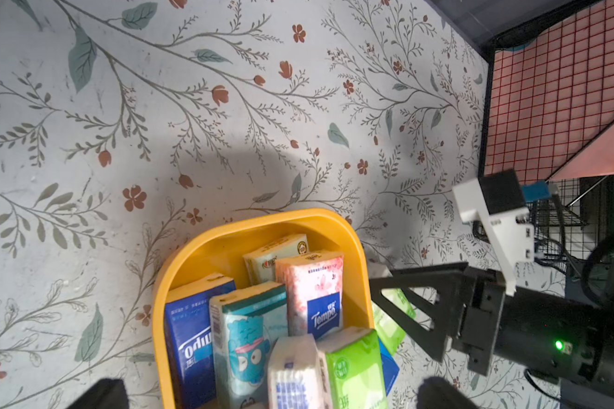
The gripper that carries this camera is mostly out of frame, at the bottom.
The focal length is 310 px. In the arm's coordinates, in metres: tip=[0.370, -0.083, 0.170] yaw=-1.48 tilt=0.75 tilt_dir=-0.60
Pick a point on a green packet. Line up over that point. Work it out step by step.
Green packet: pixel (352, 376)
Where the gripper would land: (171, 318)
Offset right in the image: about 0.105 m
Offset up in the image: about -0.038 m
Image right, in the arm's axes = (cos(yaw), sin(yaw)) = (cos(-1.48), sin(-1.48)) = (0.091, -0.996)
Image up, in the arm's axes = (-sin(yaw), cos(yaw)) = (0.996, 0.091)
Move = offset right * image right + offset up * image up = 0.105 * (0.091, -0.996) + (-0.038) * (0.996, 0.091) = (-0.028, -0.108) m
Target = tip + move = (0.370, -0.083) + (-0.028, -0.108) = (0.342, -0.191) m
Length of the move = sqrt((-0.028)^2 + (-0.108)^2) = 0.112 m
Already lined up (within 0.02 m)? 0.112 >= 0.02, so no
